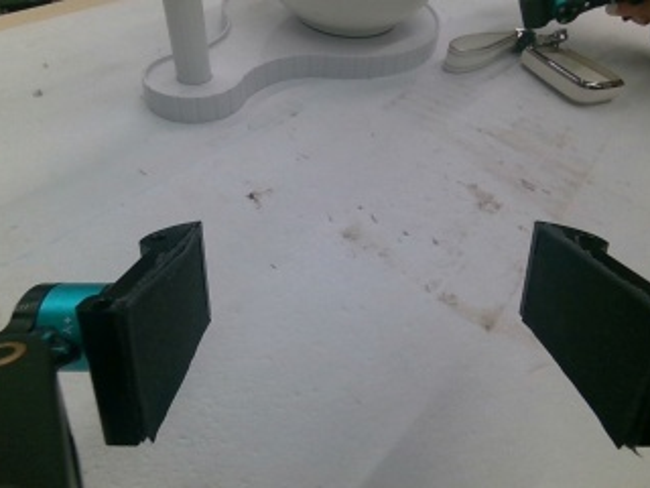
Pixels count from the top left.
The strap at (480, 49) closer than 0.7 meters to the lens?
Yes.
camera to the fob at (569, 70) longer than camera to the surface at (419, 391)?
Yes.
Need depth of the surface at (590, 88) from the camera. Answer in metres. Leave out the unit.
0.289
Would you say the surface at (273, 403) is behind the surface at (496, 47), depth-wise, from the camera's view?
No.
